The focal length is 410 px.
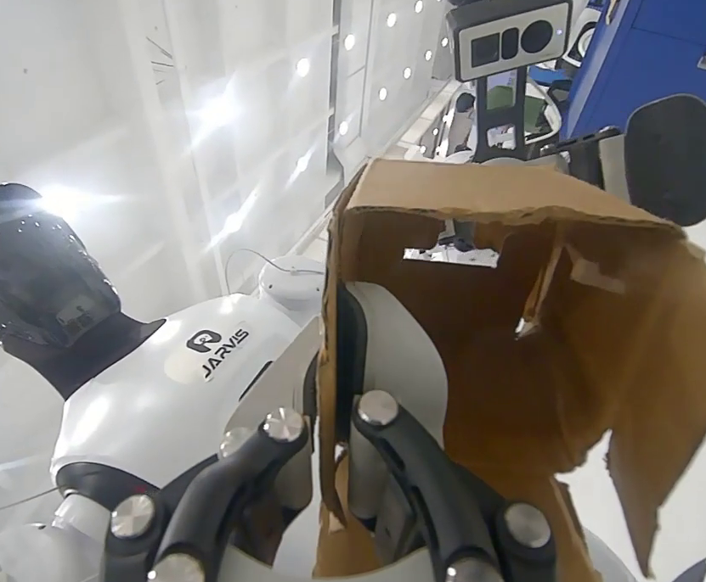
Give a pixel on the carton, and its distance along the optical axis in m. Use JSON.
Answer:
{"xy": [614, 359], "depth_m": 0.131}

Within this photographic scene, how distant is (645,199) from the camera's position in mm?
211

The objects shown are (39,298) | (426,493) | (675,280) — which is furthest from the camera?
(39,298)

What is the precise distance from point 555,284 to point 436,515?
12.6 cm

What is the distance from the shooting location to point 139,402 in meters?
0.371

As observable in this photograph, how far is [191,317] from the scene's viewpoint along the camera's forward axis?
0.471 metres

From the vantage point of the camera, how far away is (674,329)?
106 millimetres

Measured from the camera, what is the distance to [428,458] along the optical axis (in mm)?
75

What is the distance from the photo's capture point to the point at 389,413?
8.4 cm

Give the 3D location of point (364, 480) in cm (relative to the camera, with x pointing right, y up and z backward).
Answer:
(0.4, -4.1, -8.7)

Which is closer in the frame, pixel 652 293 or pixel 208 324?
pixel 652 293

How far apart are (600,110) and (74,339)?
52.06 inches

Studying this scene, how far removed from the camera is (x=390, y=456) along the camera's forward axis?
78 mm

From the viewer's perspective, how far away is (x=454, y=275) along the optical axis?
181 mm

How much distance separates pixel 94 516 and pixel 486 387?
35.1cm

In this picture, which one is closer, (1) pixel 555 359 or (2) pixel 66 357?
(1) pixel 555 359

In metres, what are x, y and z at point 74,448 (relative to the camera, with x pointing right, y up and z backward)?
(-0.267, -0.152, -0.364)

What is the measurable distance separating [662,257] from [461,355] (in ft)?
0.289
